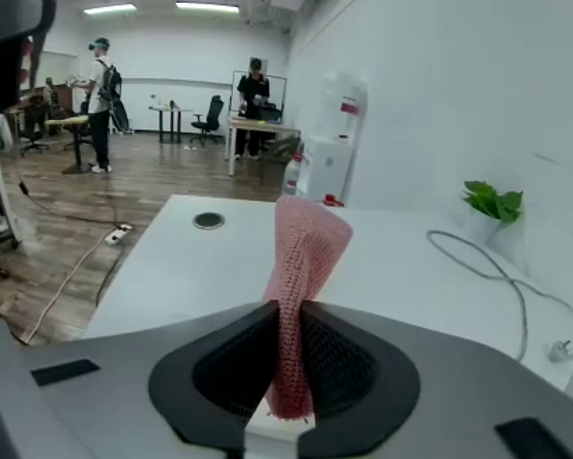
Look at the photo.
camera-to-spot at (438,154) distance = 73 cm
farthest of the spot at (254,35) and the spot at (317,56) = The spot at (254,35)
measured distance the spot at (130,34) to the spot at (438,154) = 654 cm
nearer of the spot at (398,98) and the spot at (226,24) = The spot at (398,98)
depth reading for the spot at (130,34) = 309 cm
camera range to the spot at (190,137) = 459 cm
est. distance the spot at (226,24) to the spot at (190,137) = 285 cm
